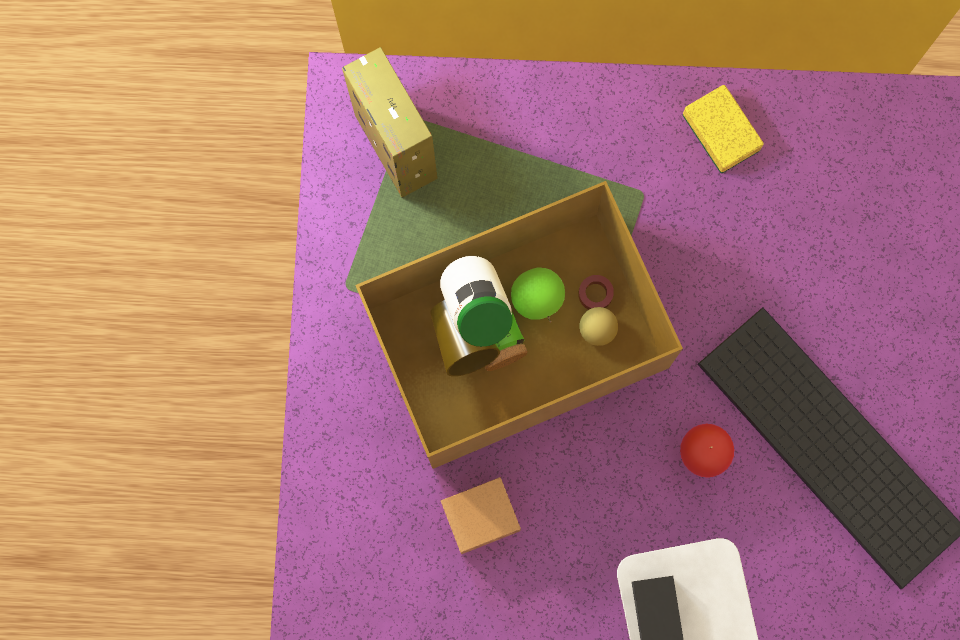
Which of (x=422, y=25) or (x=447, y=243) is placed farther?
(x=422, y=25)

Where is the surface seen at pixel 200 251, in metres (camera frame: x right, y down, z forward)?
(-0.593, -0.145, 3.276)

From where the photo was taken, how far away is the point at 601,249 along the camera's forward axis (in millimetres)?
2319

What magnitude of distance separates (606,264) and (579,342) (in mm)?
126

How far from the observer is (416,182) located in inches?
90.69

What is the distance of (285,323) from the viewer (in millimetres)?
3245

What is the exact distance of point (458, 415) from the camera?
89.51 inches

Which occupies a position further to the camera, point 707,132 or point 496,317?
point 707,132

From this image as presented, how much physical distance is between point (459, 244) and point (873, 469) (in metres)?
0.687

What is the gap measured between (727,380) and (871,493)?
262 millimetres

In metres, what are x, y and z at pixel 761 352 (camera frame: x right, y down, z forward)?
(0.415, 0.048, 2.276)

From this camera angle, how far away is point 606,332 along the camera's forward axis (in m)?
2.243

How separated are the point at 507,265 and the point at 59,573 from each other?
1.366m

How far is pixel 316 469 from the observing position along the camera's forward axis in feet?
7.433

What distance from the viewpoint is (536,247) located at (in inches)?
91.35

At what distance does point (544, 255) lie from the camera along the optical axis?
2318 millimetres

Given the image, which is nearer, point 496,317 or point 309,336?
point 496,317
